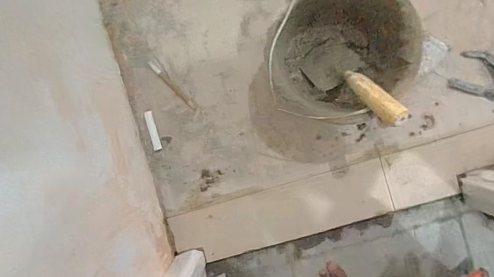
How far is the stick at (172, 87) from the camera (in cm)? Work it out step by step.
Edge pixels: (148, 60), (196, 109)
True size ≈ 15.0 cm
Apparent size = √((196 - 148)² + (109 - 60)²) = 69 px
Focal length ≈ 330 px
Distance = focal length · true size / apparent size = 330 · 15.0 / 69 = 71.7 cm
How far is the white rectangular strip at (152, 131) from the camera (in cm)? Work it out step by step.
Edge pixels: (147, 110), (158, 150)
True size ≈ 9.2 cm
Apparent size = √((158 - 147)² + (150 - 110)²) = 41 px
Distance = focal length · true size / apparent size = 330 · 9.2 / 41 = 74.0 cm
